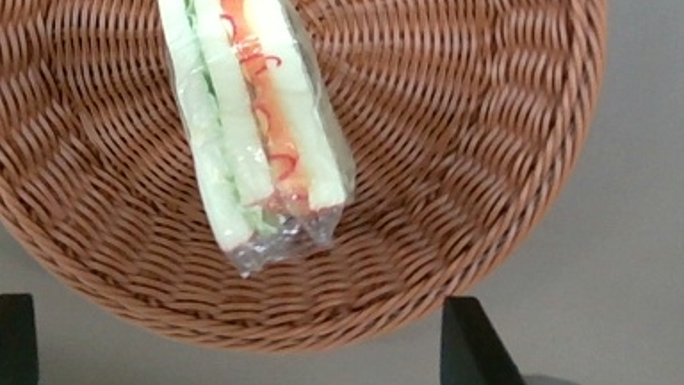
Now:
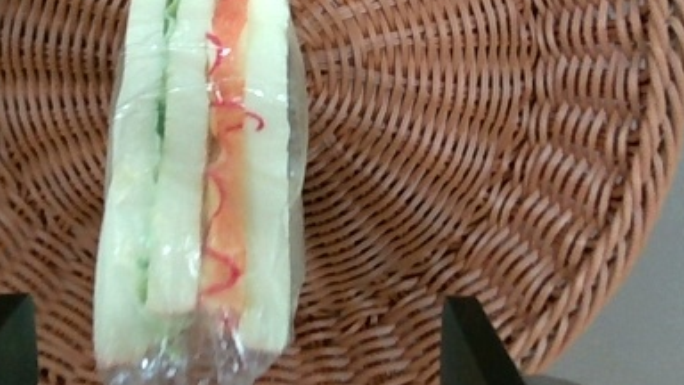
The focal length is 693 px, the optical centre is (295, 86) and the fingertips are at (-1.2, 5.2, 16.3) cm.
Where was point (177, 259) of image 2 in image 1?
[250, 161]
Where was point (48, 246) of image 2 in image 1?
[166, 226]
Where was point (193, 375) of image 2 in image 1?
[288, 238]
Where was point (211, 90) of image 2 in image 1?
[236, 51]
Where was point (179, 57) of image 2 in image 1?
[206, 38]
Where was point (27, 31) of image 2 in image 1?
[94, 70]
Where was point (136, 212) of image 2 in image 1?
[213, 146]
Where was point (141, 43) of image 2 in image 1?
[177, 39]
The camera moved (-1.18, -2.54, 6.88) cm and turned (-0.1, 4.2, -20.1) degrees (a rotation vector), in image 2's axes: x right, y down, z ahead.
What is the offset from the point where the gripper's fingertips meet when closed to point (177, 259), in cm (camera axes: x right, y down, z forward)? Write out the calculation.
Same point in image 1: (250, 161)
Lens distortion: small
With the camera's turn undone = (250, 161) rotated by (0.1, -4.2, 20.1) degrees = (177, 131)
Disparity in y = 131 - 259 = -128 px
Pixels from centre = 131 - 86 = 45 px
Depth = (focal length * move down - pixels from centre * move ahead) / disparity = (693 * (-2.54) - 45 * 6.88) / (-128) = (-1760.22 - 309.6) / (-128) = -2069.82 / (-128) = 16.2 cm
Right of the camera = (x - centre x) * depth / focal length = (177 - 295) * 16.2 / 693 = -2.8 cm
Down from the camera = (y - centre y) * depth / focal length = (259 - 86) * 16.2 / 693 = 4.0 cm
From the fingertips = (right, down, depth) - fingertips = (-2.8, 4.0, 16.2) - (-1.2, 5.2, 16.3) = (-1.6, -1.2, -0.1) cm
If I closed now, would that point be between the fingertips? maybe
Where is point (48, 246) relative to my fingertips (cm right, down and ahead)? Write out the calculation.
Same point in image 1: (166, 226)
Lens distortion: small
With the camera's turn undone = (166, 226) rotated by (0.1, -4.2, 20.1) degrees = (73, 165)
Disparity in y = 165 - 246 = -81 px
Pixels from centre = 165 - 86 = 79 px
Depth = (focal length * move down - pixels from centre * move ahead) / disparity = (693 * (-2.54) - 79 * 6.88) / (-81) = (-1760.22 - 543.52) / (-81) = -2303.74 / (-81) = 28.4 cm
Right of the camera = (x - centre x) * depth / focal length = (48 - 295) * 28.4 / 693 = -10.1 cm
Down from the camera = (y - centre y) * depth / focal length = (246 - 86) * 28.4 / 693 = 6.6 cm
From the fingertips = (right, down, depth) - fingertips = (-10.1, 6.6, 28.4) - (-1.2, 5.2, 16.3) = (-8.9, 1.4, 12.1) cm
If I closed now, would that point be between the fingertips? no
